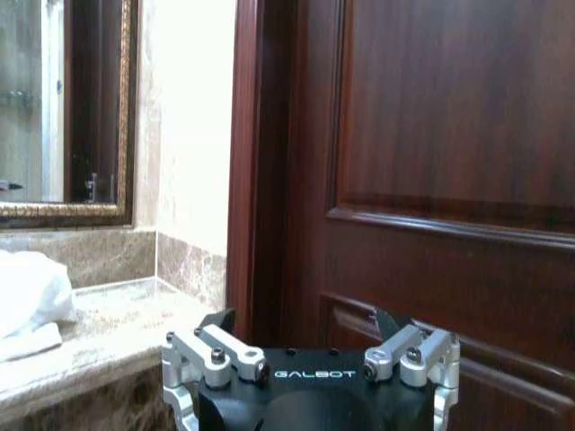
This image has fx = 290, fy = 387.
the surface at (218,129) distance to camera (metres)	0.74
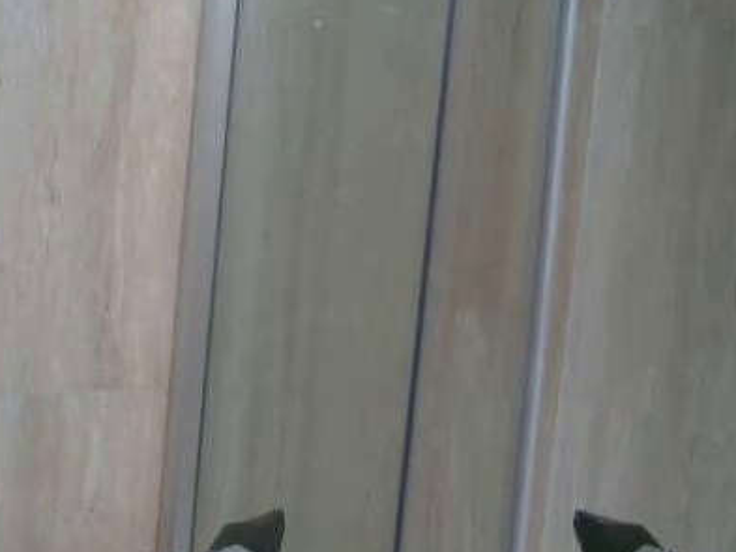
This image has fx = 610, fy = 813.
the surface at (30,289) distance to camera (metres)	0.65
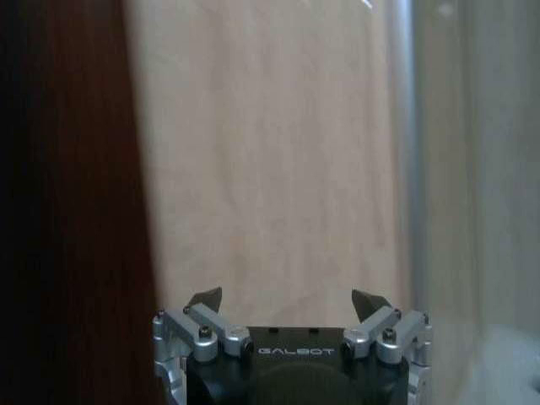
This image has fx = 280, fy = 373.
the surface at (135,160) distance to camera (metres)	0.21
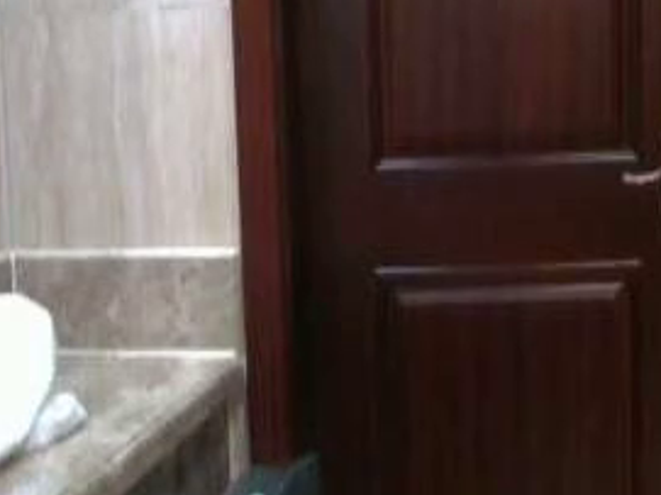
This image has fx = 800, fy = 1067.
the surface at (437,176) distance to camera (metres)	1.28
